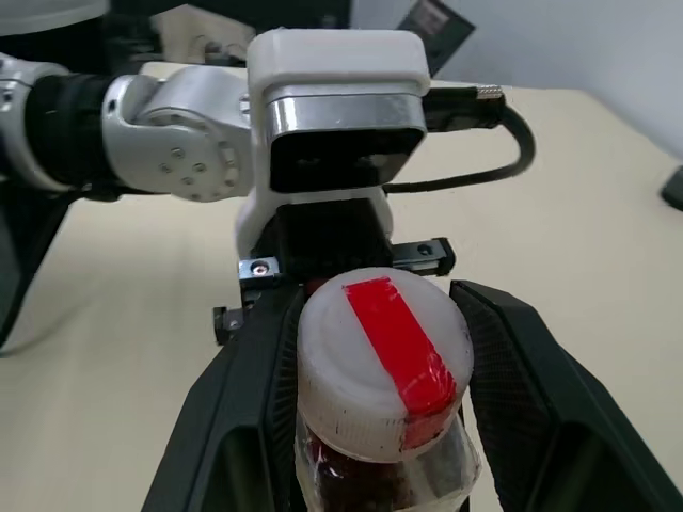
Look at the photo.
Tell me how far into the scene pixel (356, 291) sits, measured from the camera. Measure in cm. 9.1 centimeters
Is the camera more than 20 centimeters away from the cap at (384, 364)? no
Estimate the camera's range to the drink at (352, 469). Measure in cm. 9.3 centimeters
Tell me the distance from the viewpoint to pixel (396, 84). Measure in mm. 103 millimeters
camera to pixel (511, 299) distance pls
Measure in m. 0.085 meters
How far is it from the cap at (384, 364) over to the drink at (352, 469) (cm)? 3.1 centimeters
